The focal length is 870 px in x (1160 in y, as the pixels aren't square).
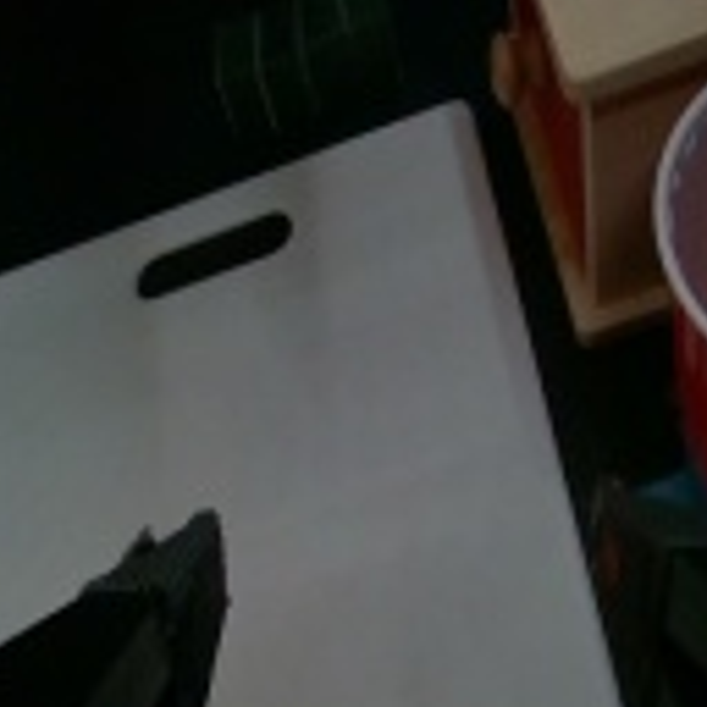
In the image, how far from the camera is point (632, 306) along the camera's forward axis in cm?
33.6

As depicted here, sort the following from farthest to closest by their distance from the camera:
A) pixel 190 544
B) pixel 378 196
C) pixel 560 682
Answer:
1. pixel 378 196
2. pixel 560 682
3. pixel 190 544

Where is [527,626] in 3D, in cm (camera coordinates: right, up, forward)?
(6.1, -7.2, 30.1)

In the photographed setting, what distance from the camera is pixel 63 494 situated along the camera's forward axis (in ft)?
1.27

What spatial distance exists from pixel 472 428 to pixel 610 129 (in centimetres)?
10.5

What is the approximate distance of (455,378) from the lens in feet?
1.19

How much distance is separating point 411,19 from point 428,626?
0.28m

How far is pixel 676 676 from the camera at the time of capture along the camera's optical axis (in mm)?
118

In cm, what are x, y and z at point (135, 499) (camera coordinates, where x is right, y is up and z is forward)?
(-9.5, -4.8, 37.6)

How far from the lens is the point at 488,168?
16.59 inches

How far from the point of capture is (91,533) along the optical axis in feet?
1.22

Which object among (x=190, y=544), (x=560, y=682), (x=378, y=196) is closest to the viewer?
(x=190, y=544)

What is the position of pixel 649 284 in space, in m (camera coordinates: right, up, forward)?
(0.113, 0.020, 0.333)

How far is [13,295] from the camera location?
1.533 feet

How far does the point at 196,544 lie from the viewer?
0.13 m

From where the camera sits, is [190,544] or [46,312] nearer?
[190,544]

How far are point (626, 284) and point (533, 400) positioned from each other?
50 millimetres

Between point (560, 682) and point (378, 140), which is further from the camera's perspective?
point (378, 140)

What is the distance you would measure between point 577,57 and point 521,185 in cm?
12.6

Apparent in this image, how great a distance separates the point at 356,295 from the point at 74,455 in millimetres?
141

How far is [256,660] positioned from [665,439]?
0.17 meters

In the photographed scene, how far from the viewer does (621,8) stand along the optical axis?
11.41 inches
